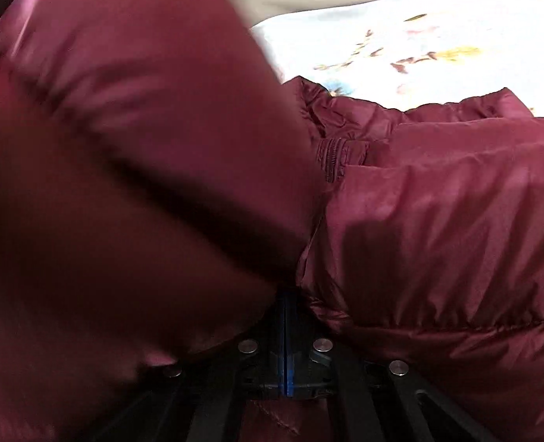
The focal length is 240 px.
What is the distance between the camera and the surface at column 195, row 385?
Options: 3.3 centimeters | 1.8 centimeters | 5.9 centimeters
5.9 centimeters
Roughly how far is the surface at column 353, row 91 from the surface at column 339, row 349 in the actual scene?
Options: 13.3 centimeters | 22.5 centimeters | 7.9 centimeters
22.5 centimeters
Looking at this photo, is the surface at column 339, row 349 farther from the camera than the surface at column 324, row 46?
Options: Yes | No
No
